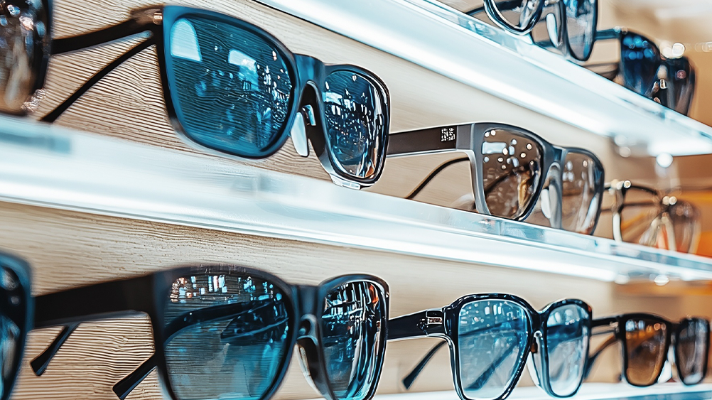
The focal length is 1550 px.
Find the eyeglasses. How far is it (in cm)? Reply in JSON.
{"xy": [234, 334], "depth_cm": 45.5}
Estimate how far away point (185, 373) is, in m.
0.443
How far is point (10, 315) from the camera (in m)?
0.380
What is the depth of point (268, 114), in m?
0.484
